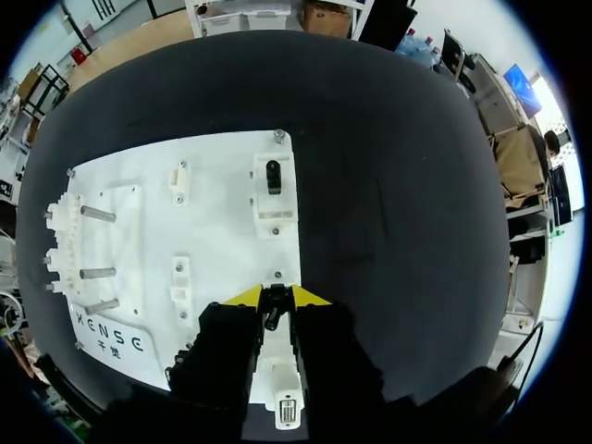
Prompt: camera distance: the point at (154,258) less than the point at (157,86)?
Options: Yes | No
Response: Yes

Prompt: distance camera the point at (240,101)
Options: 330 mm | 171 mm
Response: 171 mm

Prompt: Tell which is farther away: the point at (151,155) or the point at (238,57).
Options: the point at (151,155) | the point at (238,57)
Response: the point at (238,57)

Prompt: Please report the distance between the lens and the point at (378,297).
Options: 84 mm | 47 mm | 148 mm | 263 mm
Response: 148 mm

